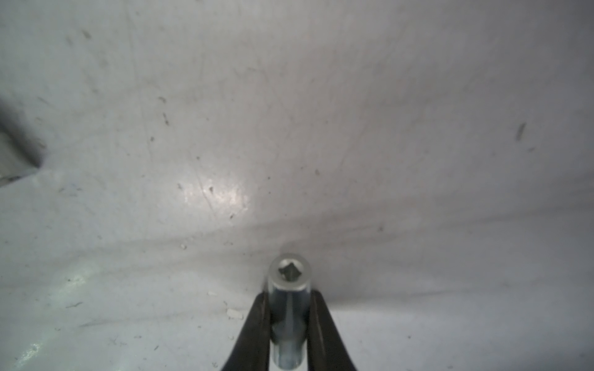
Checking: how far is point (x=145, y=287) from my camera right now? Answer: About 10.1 cm from the camera.
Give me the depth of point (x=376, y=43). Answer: That's 5.5 cm.
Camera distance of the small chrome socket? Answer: Approximately 7.5 cm.
